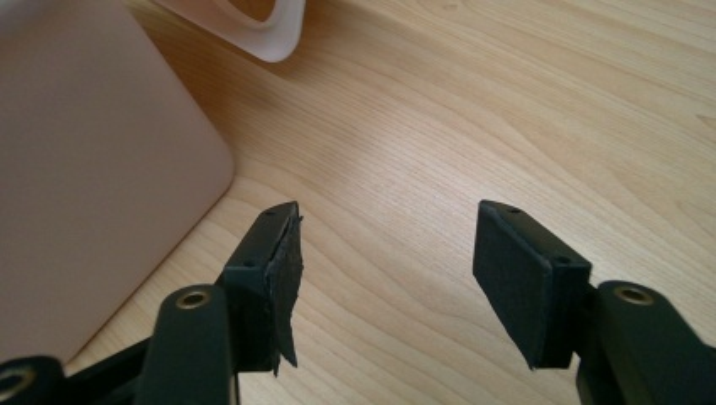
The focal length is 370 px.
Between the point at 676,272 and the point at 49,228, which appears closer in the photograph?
the point at 49,228

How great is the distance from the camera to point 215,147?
184 mm

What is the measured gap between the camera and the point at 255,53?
0.204 metres

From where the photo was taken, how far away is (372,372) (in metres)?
0.166

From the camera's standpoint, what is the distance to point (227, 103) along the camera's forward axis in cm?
23.5

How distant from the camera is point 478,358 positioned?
0.538ft

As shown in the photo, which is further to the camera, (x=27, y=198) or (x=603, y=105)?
(x=603, y=105)

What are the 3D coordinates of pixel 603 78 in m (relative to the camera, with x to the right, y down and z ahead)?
(0.144, -0.073, 0.214)

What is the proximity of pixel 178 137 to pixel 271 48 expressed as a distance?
7.4cm

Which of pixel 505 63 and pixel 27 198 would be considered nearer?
pixel 27 198

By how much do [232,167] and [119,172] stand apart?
0.065 metres

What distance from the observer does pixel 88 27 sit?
0.356 ft

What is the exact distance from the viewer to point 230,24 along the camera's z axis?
206 millimetres

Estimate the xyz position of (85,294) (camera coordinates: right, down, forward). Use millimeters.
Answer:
(-122, 41, 163)

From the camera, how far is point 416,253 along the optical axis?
0.185m

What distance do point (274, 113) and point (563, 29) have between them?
19.0cm

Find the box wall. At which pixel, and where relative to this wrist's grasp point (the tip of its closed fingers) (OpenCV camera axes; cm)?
(93, 169), offset (-10.6, -1.9, 2.2)

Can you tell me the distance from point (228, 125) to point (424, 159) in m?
0.122
